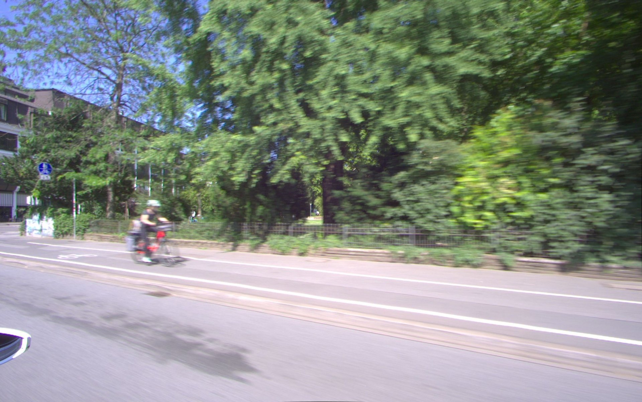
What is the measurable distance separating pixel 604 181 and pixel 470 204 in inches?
104

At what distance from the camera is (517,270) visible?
7653 mm

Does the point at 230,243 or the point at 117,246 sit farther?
the point at 117,246

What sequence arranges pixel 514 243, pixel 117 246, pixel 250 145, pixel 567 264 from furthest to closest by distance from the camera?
pixel 117 246, pixel 250 145, pixel 514 243, pixel 567 264

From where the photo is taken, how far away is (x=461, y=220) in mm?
8523

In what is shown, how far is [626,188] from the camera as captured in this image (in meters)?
7.12

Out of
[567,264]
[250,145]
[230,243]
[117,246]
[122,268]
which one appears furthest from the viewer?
[117,246]

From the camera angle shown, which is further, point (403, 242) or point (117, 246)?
point (117, 246)

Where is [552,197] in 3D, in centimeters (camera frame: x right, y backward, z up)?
(523, -743, 22)

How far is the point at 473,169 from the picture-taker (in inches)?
347

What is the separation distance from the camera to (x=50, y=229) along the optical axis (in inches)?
753

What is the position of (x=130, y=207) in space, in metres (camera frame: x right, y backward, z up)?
(-20.18, -34.68, -0.02)

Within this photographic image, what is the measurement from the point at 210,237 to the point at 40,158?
44.3 feet

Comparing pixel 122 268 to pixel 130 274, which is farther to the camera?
pixel 122 268

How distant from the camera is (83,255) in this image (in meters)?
10.9

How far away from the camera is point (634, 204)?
6639 mm

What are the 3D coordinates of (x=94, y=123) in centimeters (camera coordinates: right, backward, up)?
(-1175, -1701, 416)

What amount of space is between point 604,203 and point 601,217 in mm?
293

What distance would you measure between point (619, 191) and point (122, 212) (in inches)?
1531

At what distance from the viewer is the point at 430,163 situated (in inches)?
342

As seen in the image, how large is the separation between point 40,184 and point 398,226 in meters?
19.1

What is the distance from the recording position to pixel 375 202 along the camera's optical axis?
9.47 m

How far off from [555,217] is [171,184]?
1381 centimetres
